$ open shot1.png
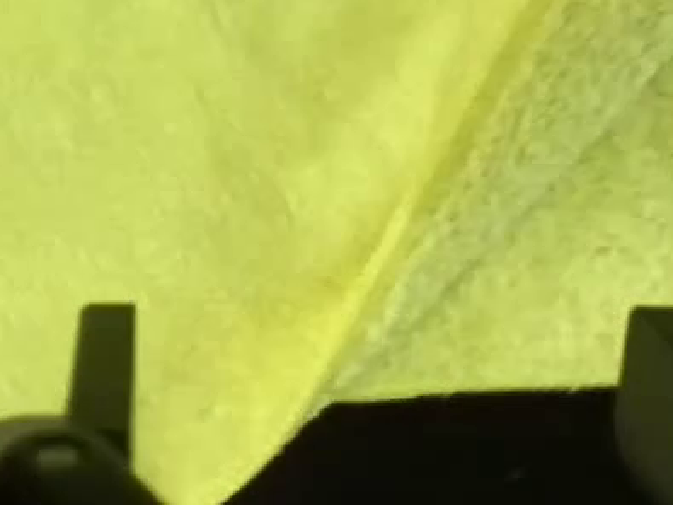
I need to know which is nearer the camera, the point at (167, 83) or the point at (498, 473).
the point at (167, 83)
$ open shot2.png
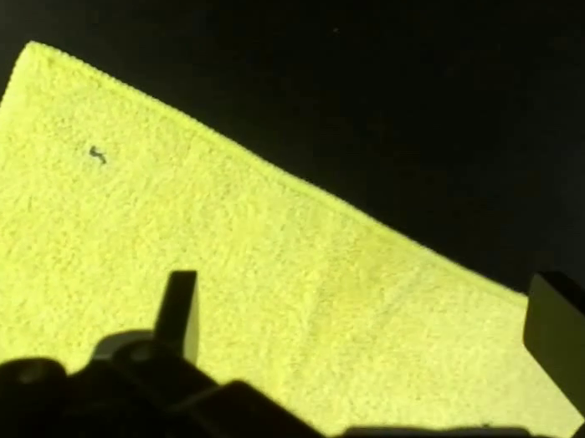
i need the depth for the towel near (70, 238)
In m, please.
0.284 metres
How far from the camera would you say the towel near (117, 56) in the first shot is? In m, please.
0.235 metres
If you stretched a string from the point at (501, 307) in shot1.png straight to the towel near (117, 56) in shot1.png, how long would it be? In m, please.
0.095 metres
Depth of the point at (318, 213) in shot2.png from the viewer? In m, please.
0.298 metres
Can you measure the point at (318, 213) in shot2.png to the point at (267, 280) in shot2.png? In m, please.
0.043 metres
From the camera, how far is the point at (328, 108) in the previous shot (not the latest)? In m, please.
0.242 metres
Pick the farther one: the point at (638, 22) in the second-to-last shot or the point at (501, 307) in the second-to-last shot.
the point at (501, 307) in the second-to-last shot
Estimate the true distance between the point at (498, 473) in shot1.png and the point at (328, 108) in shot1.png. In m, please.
0.095 metres
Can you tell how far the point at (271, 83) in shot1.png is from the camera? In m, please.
0.239 metres
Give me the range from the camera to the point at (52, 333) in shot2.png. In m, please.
0.300 metres
